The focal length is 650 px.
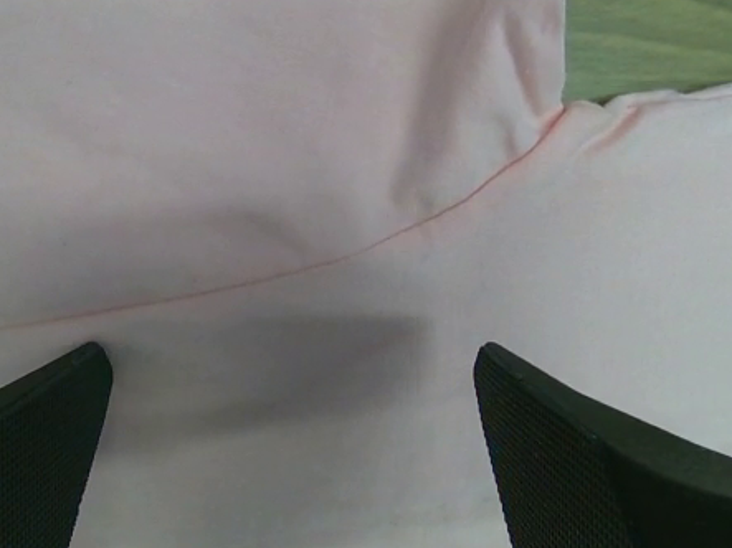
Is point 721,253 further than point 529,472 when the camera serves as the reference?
Yes

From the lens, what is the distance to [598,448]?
0.287 ft

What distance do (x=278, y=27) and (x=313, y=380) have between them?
85mm

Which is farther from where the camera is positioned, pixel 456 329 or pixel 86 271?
pixel 456 329

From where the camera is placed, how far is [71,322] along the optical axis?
0.145 metres

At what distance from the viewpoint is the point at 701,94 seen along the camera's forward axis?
0.177 metres

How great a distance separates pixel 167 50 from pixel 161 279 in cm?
5.2

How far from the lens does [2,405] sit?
0.326 ft

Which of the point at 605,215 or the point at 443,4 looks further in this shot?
the point at 605,215

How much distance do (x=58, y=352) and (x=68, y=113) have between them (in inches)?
2.16

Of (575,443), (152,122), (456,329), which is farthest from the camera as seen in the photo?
(456,329)

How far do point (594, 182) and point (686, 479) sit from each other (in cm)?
11.3

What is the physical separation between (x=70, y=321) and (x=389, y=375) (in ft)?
0.261

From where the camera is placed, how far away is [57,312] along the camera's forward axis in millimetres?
144

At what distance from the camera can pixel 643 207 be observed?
0.587ft

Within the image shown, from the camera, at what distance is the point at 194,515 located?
0.162m

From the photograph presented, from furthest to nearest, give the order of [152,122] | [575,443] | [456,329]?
[456,329], [152,122], [575,443]

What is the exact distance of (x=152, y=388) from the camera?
153 millimetres

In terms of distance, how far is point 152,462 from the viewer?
156mm

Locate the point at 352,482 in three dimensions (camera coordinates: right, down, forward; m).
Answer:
(-0.004, 0.056, 0.172)

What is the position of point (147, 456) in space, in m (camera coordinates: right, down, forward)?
(-0.054, 0.045, 0.156)

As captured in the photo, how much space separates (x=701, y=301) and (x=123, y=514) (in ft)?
0.549

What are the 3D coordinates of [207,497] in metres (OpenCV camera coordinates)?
(-0.041, 0.057, 0.162)
